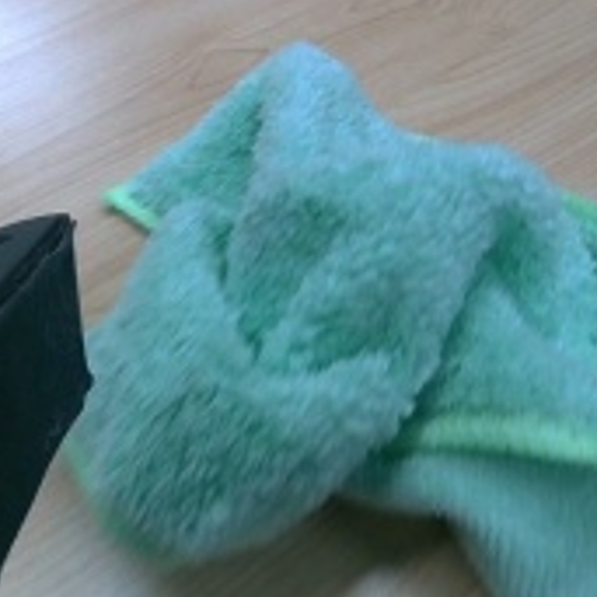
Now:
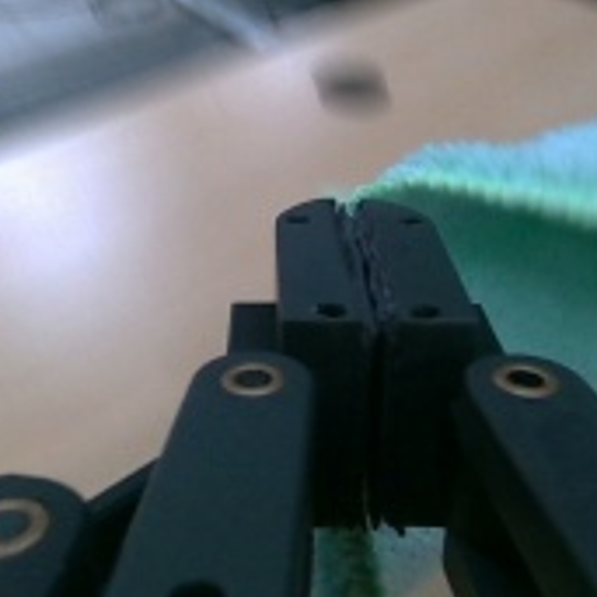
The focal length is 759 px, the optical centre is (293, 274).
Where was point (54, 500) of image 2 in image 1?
on the gripper
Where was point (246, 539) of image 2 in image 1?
on the gripper
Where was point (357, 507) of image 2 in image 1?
on the gripper
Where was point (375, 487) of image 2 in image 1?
on the gripper
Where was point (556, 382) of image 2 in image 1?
on the gripper
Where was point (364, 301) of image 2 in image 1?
on the gripper
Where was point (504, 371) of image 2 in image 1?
on the gripper
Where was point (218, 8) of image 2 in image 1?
out of view
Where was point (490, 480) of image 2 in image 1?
on the gripper
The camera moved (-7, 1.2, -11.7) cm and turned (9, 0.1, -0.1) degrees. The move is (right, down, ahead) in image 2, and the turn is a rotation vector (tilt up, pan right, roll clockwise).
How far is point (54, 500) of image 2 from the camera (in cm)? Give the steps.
In image 1: it moves with the camera, so can't triangulate
Depth by eye ≈ 6.4 cm
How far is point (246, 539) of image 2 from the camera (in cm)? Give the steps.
In image 1: it moves with the camera, so can't triangulate
Depth by eye ≈ 5.7 cm
